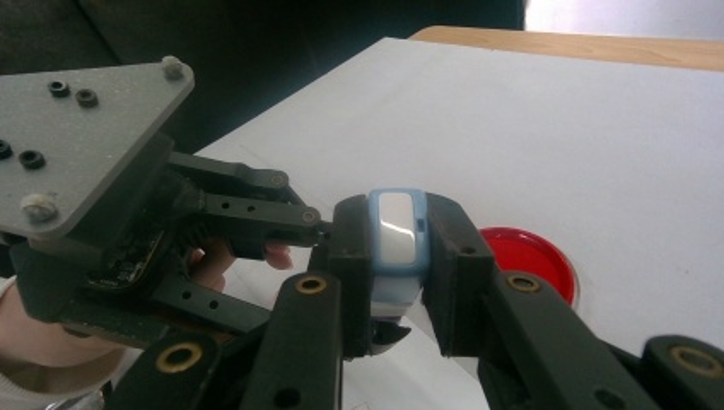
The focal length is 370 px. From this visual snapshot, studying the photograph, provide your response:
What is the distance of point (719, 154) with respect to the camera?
0.245 m

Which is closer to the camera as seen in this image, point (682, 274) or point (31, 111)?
point (31, 111)

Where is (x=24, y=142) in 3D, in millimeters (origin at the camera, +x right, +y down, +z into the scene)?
(-77, -14, 85)

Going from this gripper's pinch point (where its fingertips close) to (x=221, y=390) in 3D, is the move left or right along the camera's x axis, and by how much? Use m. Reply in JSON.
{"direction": "left", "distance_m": 0.030}

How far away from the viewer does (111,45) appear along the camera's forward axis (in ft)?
3.079

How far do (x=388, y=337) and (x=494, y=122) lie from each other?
277mm

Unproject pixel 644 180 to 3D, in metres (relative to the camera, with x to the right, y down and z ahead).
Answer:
(0.191, -0.016, 0.248)

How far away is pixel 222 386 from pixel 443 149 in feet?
1.001

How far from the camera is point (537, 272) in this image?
0.208m

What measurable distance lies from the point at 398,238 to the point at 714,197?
246 millimetres

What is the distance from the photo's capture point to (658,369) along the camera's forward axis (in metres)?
0.054

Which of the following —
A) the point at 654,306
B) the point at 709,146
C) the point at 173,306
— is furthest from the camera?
the point at 709,146

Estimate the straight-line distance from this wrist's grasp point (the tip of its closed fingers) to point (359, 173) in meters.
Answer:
0.236

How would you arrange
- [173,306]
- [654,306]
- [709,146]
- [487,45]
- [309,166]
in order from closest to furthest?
1. [173,306]
2. [654,306]
3. [709,146]
4. [309,166]
5. [487,45]

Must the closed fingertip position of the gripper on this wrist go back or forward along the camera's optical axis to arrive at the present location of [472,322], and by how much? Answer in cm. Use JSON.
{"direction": "back", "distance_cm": 3.7}

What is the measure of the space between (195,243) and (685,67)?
0.451m

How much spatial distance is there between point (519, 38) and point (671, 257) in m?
0.386

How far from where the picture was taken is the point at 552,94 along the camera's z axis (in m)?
0.348

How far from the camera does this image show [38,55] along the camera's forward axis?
86.6 centimetres

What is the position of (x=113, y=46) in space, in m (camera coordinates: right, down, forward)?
(-0.633, -0.403, 0.941)

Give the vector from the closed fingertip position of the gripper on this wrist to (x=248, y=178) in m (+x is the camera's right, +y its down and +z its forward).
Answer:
(-0.056, -0.017, 0.042)

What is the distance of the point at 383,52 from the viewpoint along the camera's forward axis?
538 mm

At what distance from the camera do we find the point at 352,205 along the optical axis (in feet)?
0.319

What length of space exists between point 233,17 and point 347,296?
1218 mm

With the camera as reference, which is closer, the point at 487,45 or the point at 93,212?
the point at 93,212

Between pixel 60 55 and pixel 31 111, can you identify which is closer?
pixel 31 111

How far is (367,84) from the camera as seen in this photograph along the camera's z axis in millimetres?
476
